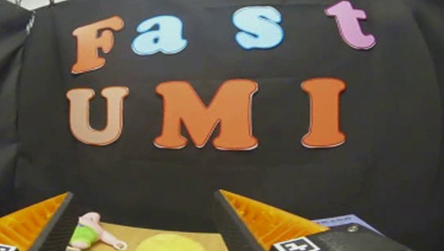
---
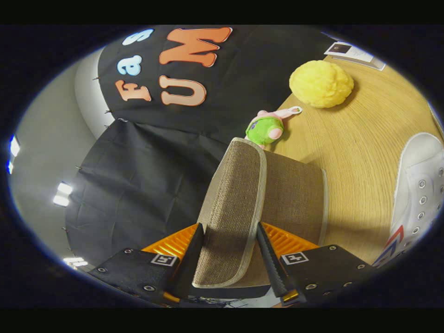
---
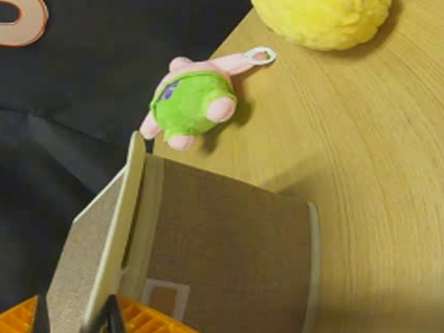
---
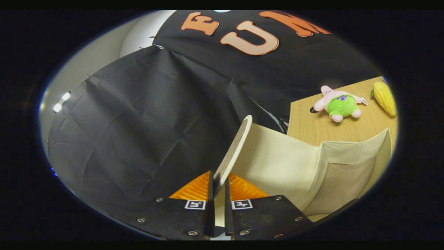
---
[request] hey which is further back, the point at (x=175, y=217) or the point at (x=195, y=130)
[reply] point at (x=195, y=130)
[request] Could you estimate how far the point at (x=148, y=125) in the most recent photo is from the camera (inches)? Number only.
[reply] 16.8
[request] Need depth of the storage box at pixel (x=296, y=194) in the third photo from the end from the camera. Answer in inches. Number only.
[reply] 6.5
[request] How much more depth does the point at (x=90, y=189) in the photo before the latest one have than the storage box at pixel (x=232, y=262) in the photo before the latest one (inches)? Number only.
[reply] 25.2
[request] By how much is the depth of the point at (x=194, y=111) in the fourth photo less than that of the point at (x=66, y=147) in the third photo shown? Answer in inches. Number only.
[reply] 9.4
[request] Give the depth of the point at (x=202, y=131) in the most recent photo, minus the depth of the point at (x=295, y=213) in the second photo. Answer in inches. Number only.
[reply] 15.4
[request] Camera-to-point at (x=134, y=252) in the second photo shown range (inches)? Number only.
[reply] 2.8
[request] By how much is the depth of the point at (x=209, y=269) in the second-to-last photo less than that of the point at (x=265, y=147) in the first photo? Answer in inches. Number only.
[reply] 18.1
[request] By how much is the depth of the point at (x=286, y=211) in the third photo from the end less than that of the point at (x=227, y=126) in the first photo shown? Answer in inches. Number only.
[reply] 19.2
